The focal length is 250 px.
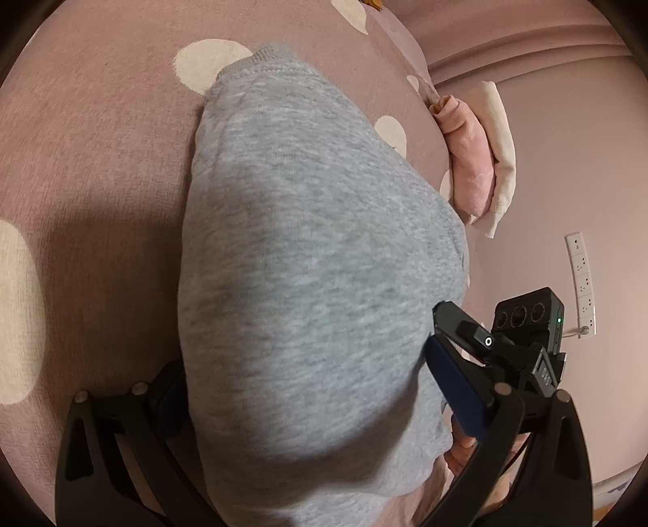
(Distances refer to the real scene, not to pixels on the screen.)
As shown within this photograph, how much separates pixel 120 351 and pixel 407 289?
11.4 cm

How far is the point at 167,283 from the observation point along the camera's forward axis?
8.9 cm

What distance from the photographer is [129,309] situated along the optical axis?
0.247 feet

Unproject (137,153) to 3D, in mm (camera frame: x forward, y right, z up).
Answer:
(82, -85, 52)

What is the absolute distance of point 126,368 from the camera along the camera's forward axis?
0.070 m

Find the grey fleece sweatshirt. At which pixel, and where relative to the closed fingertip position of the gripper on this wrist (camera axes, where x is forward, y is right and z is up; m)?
[316,260], offset (-0.060, -0.002, 0.037)

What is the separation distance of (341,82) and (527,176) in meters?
1.089

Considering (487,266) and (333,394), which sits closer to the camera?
(333,394)

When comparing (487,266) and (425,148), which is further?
(487,266)

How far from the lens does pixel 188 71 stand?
0.333ft

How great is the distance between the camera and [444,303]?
0.433 ft

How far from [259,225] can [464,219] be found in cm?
50.9

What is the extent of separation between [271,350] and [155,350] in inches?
2.31

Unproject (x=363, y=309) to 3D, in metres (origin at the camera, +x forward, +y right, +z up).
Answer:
(0.077, 0.012, -0.013)

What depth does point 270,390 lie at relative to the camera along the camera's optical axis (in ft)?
0.196

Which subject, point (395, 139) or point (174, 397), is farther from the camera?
point (395, 139)

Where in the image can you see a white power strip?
(581, 280)

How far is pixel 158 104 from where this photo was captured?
0.089 m

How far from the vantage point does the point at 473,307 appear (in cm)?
46.2
